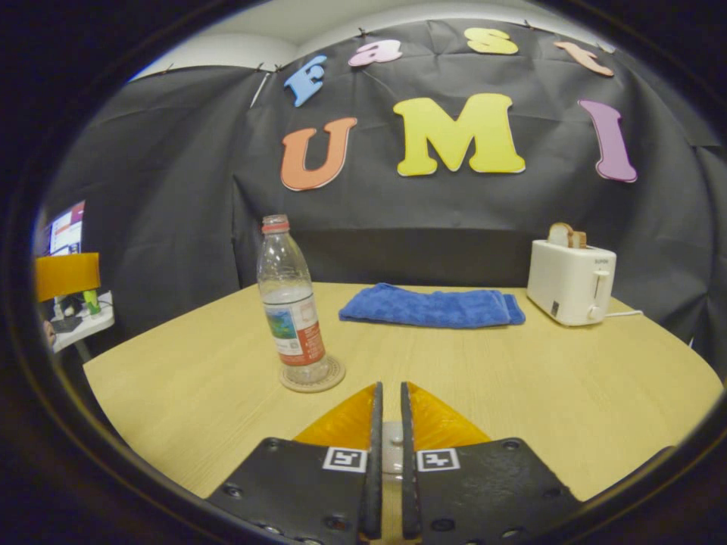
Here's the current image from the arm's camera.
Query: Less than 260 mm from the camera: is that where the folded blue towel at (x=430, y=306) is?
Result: No
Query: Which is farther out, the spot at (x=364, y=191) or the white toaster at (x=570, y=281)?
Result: spot at (x=364, y=191)
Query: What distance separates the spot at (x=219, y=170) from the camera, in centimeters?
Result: 85.0
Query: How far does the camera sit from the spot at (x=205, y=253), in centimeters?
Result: 90.7
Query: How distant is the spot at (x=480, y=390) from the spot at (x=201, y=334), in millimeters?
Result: 543
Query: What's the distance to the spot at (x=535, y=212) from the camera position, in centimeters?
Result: 54.2
